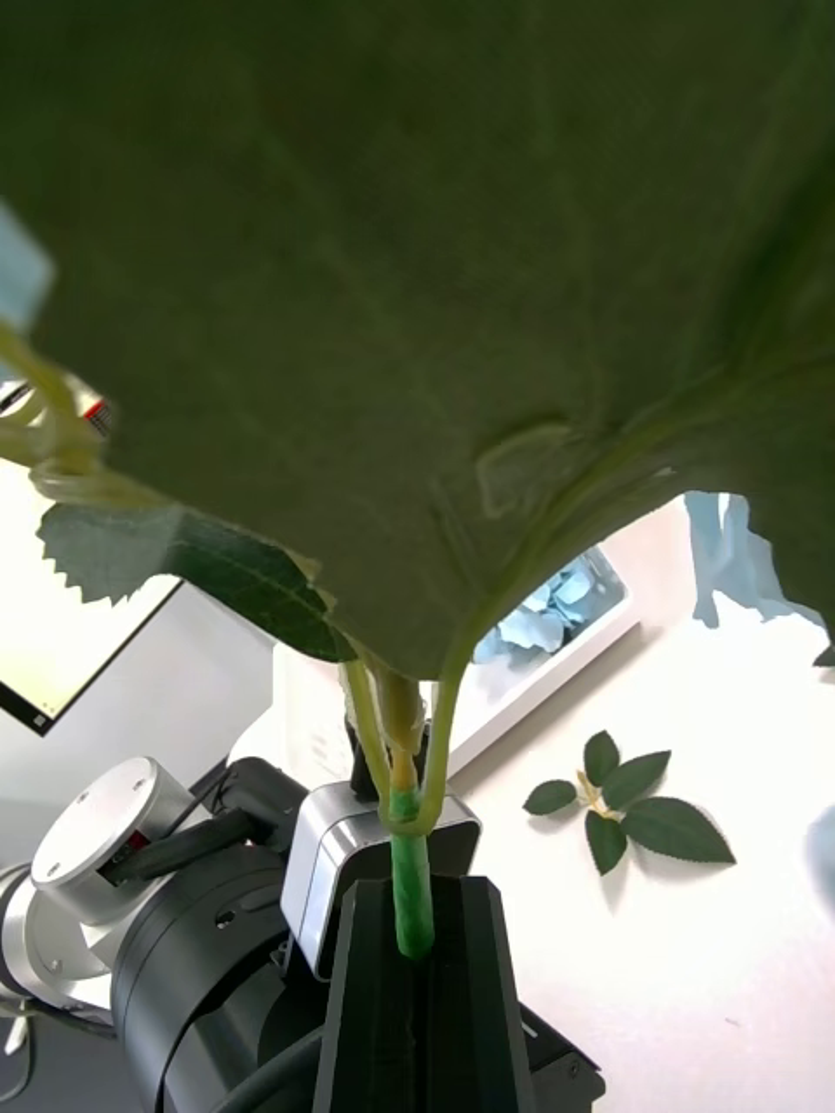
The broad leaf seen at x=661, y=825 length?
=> 6.8 centimetres
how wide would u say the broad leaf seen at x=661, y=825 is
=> 3.4 centimetres
